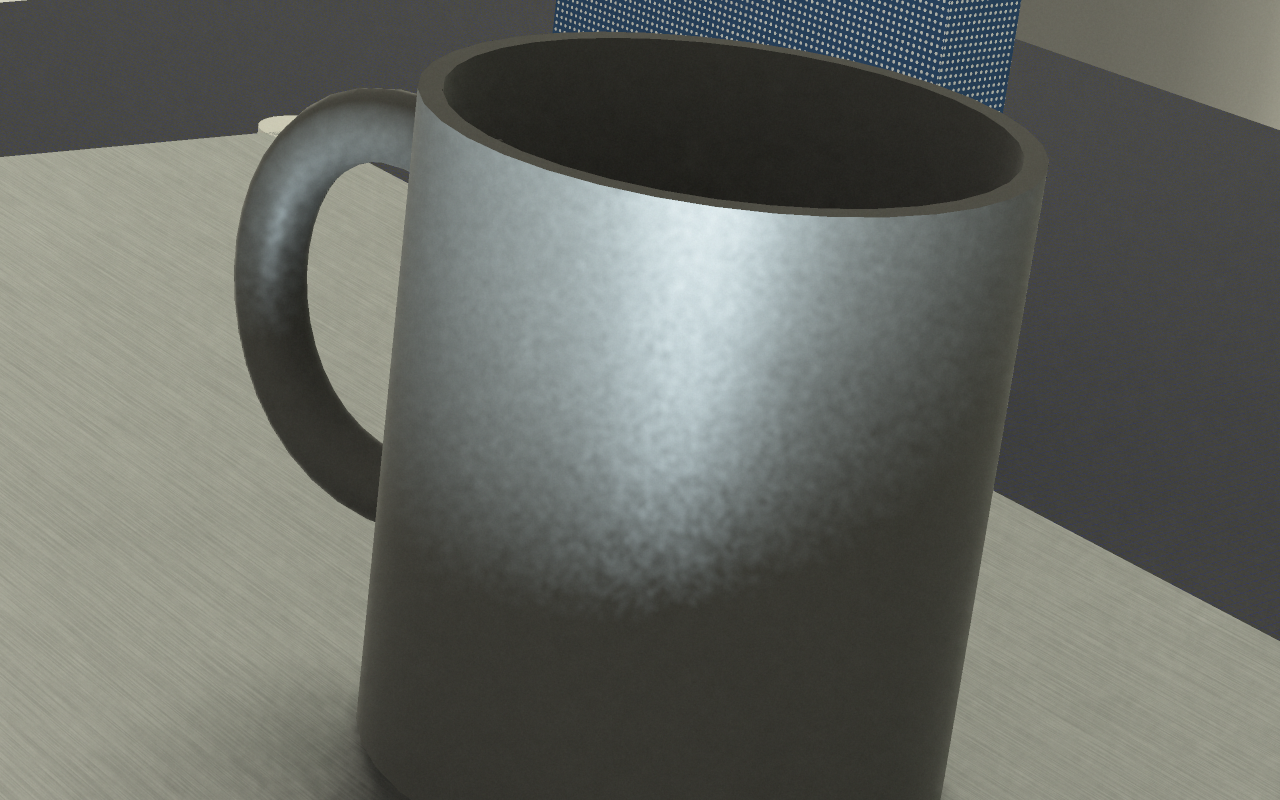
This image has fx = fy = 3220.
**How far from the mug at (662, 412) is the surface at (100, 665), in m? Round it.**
Around 0.10 metres

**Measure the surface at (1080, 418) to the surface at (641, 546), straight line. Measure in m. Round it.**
Around 4.12 metres

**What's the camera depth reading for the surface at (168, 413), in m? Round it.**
Around 0.51 metres

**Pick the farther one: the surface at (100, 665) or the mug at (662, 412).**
The surface at (100, 665)

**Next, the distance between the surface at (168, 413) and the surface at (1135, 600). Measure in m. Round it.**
Around 0.15 metres

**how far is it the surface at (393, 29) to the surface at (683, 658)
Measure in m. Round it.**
Around 5.69 metres

